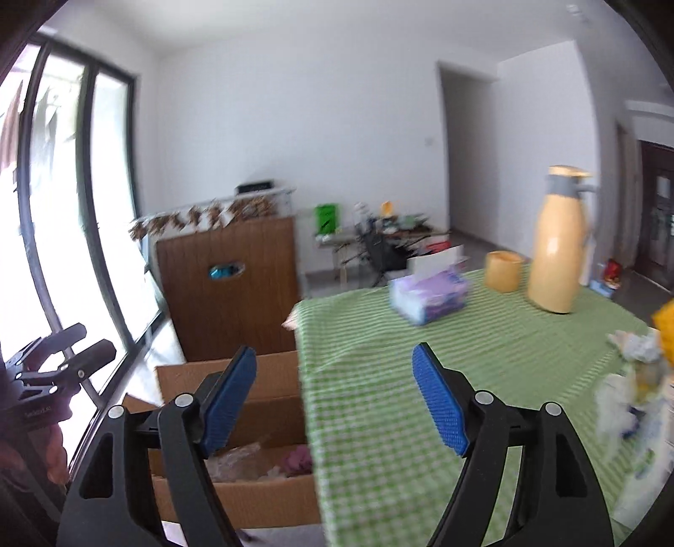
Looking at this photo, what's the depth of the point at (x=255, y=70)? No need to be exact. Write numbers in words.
One hundred eighty centimetres
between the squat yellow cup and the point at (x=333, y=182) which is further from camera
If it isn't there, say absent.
The point at (x=333, y=182)
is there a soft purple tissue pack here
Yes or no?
Yes
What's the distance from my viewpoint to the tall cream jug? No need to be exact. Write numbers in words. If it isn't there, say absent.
Thirty-nine centimetres
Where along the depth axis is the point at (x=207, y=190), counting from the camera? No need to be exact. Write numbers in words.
Two hundred sixteen centimetres
